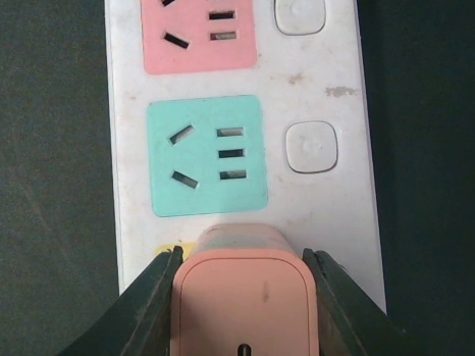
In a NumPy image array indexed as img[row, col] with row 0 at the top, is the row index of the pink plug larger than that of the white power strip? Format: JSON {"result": "yes"}
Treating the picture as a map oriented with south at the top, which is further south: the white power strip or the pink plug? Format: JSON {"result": "the white power strip"}
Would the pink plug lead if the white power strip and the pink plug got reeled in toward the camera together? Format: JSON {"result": "yes"}
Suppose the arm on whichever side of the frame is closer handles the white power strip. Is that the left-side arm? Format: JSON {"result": "no"}
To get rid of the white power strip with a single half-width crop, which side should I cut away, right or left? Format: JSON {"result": "right"}
